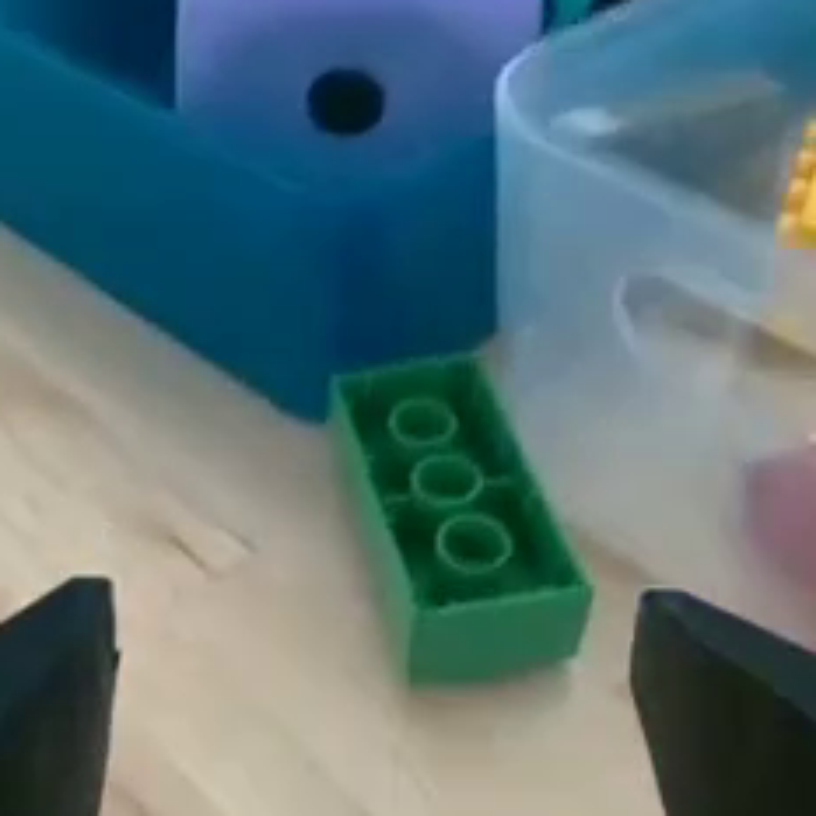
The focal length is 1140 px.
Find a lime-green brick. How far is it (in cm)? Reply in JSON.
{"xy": [485, 611], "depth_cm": 19.3}
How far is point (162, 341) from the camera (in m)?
0.280
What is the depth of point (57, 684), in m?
0.085
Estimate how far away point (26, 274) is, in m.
0.301
